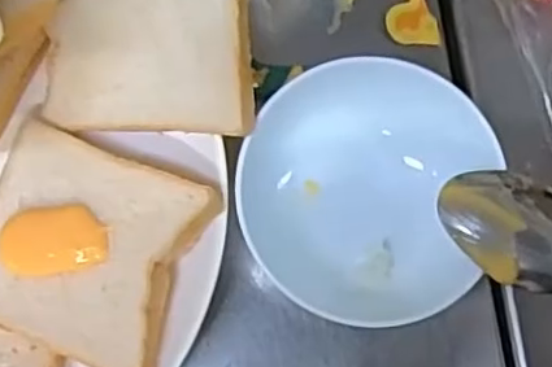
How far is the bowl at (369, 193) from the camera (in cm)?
34.0
